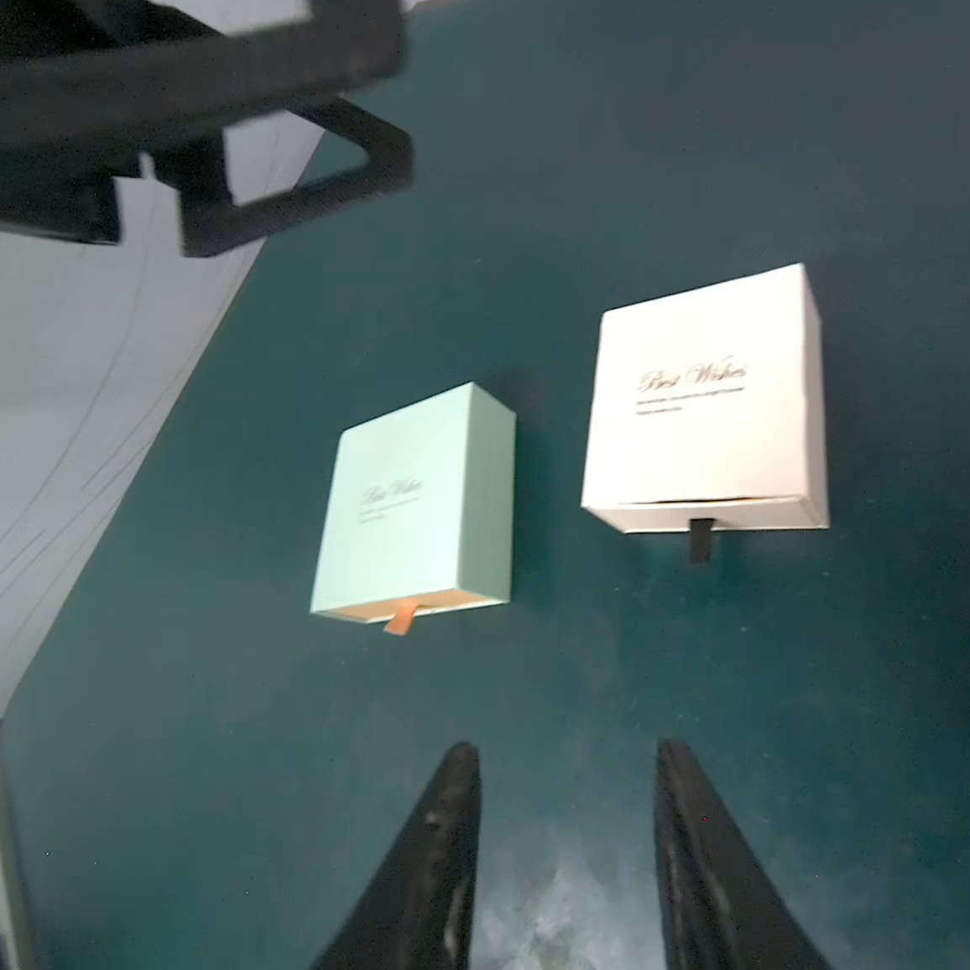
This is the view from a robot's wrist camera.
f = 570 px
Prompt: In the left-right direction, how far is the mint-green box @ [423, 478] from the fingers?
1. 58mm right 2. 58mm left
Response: 2. 58mm left

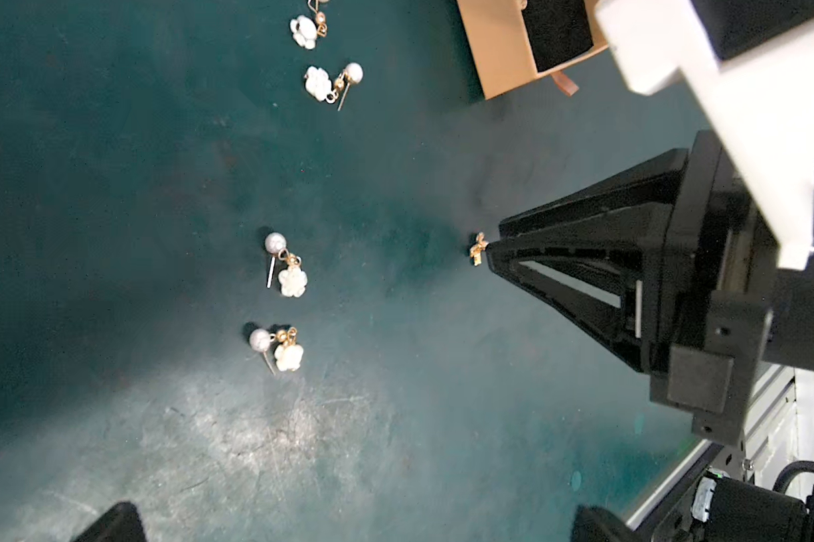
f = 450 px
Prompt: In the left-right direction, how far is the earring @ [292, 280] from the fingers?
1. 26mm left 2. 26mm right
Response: 1. 26mm left

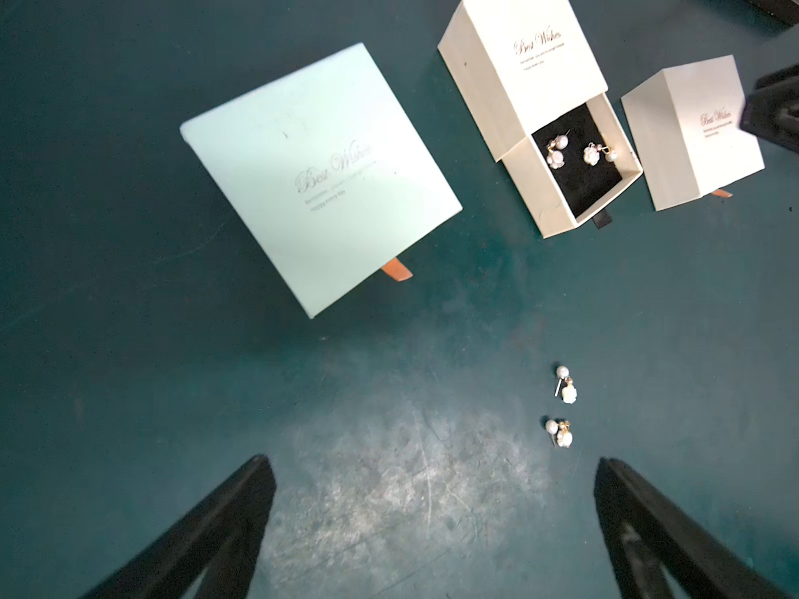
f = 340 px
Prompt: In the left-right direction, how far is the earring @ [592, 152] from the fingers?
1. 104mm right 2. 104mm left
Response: 1. 104mm right

